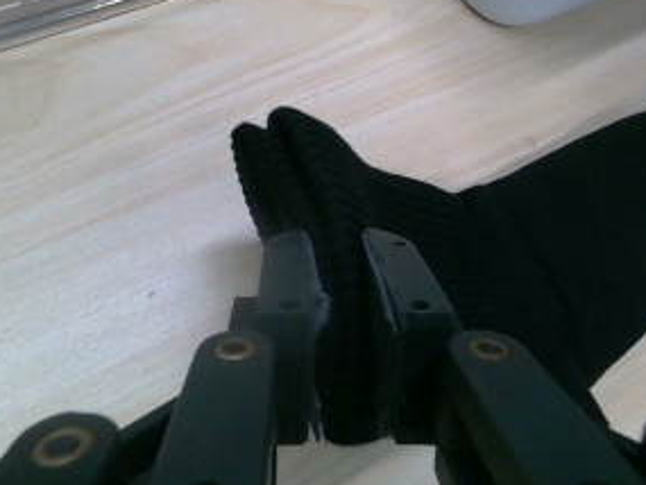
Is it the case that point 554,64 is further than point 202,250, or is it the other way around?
point 554,64

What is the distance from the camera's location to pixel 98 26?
182mm

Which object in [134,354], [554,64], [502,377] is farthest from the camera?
[554,64]

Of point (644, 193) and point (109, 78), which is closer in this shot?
point (109, 78)

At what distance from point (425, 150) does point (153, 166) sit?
0.363 feet

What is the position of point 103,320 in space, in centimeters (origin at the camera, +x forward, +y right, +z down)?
(15.1, -7.0, 2.5)

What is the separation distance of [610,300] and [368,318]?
0.489ft

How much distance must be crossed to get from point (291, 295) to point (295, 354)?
0.41 inches

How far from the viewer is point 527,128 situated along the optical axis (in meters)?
0.231

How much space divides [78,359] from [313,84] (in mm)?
136

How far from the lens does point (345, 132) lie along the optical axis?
0.201 metres

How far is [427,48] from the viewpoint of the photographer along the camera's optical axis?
0.749 ft

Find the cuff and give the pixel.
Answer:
[307, 173]

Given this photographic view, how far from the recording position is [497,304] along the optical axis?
18.6 centimetres

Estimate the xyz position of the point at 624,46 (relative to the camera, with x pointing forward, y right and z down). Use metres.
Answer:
(0.270, 0.159, -0.104)

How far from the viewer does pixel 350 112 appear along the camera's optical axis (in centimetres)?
20.4

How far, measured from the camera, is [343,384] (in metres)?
0.095

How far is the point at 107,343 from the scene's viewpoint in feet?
0.491
